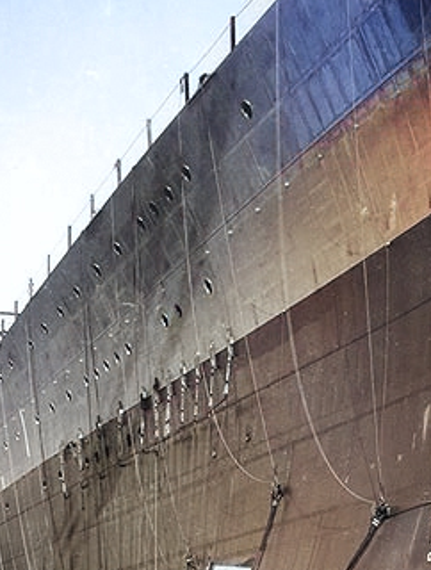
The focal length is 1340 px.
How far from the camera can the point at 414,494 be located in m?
9.68

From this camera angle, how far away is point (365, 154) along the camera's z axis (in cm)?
1080

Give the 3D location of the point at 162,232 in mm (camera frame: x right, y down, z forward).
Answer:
(-578, -580, 14981)

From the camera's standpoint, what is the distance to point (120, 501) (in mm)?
16151

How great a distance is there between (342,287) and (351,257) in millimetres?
259

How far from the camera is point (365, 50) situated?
10.8 metres

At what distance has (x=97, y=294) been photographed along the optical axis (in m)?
17.8

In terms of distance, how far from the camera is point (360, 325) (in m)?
10.7

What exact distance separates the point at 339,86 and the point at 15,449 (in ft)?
46.5

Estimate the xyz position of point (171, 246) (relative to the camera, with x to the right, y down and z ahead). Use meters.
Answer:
(-0.47, -0.41, 14.68)

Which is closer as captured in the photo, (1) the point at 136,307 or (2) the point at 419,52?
(2) the point at 419,52

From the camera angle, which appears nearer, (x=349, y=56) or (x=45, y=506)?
(x=349, y=56)

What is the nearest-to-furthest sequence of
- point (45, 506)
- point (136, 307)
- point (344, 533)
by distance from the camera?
point (344, 533) < point (136, 307) < point (45, 506)

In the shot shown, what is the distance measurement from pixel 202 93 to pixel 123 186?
3.13 metres

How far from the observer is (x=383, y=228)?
10641mm

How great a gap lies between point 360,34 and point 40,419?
12.3 metres

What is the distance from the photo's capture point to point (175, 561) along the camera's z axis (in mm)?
13577

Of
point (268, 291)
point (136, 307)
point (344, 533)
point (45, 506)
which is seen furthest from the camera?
point (45, 506)

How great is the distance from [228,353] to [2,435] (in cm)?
1303

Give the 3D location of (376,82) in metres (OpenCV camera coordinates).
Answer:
(1.28, -1.61, 10.68)

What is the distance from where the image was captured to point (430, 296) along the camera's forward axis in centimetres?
1009

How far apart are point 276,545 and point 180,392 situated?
3.37 m
